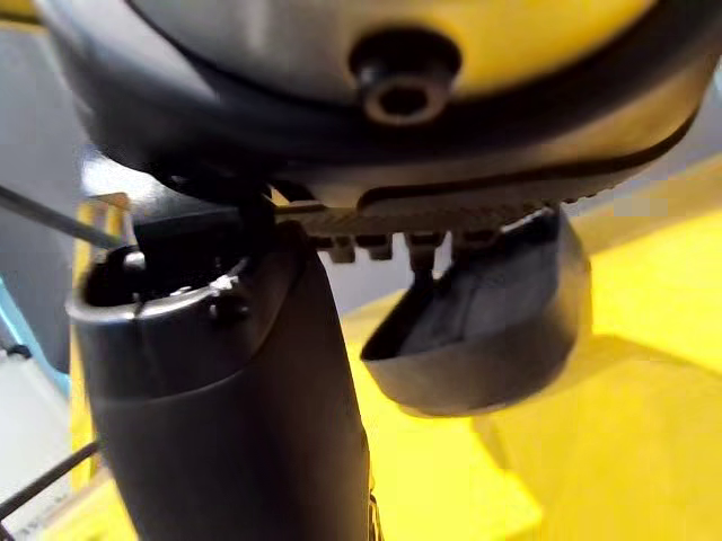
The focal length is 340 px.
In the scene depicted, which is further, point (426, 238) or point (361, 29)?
point (426, 238)

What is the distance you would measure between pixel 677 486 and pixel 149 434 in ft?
0.448

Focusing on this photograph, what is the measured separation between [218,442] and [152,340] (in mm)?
19

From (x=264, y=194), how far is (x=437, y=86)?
0.118 ft

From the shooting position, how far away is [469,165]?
5.9cm

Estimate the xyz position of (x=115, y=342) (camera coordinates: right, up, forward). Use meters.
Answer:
(-0.035, -0.009, 0.047)

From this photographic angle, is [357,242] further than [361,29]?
Yes

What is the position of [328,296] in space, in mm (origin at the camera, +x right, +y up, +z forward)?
(-8, -5, 74)

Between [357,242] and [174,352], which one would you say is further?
[357,242]

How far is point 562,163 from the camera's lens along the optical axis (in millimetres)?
60

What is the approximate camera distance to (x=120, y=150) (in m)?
0.064

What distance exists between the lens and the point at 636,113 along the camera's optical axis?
55mm

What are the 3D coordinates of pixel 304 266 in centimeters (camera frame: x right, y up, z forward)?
(-1.2, 0.2, 6.6)

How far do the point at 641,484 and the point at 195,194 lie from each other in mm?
145

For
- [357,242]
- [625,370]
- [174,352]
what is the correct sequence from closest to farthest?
1. [174,352]
2. [357,242]
3. [625,370]

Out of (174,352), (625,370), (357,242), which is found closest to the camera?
(174,352)

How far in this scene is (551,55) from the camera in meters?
0.051

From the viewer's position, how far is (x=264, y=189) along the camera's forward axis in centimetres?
6.5

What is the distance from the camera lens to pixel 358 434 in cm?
8.1

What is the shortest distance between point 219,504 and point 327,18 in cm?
7.7

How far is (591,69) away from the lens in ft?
0.169

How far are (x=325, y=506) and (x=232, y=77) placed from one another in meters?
0.081

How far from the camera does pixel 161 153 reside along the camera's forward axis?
62mm
